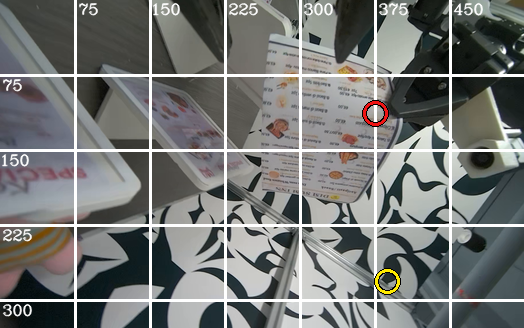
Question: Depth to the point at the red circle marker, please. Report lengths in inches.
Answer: 7.1 inches

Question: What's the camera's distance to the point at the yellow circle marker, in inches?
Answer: 31.0 inches

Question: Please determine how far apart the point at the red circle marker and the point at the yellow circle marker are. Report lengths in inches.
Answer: 35.6 inches

